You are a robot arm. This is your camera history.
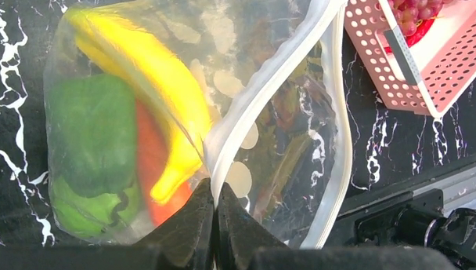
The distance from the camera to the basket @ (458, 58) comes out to 20.2 inches.
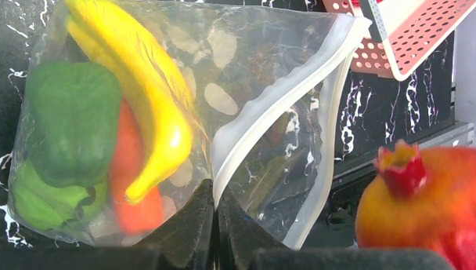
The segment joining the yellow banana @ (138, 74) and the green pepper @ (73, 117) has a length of 2.1 inches.
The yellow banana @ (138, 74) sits 9.5 inches from the camera.
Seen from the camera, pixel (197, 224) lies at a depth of 3.7 inches.
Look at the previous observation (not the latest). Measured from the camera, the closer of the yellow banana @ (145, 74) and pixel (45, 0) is the yellow banana @ (145, 74).
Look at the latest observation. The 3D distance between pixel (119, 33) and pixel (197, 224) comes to 7.7 inches.
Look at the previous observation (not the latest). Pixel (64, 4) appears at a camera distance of 12.4 inches.
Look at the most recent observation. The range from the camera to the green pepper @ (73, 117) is 8.8 inches.
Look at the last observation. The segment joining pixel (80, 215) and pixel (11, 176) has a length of 3.0 inches.
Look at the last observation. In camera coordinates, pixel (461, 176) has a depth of 4.6 inches.
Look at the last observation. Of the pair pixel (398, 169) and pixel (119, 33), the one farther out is pixel (119, 33).
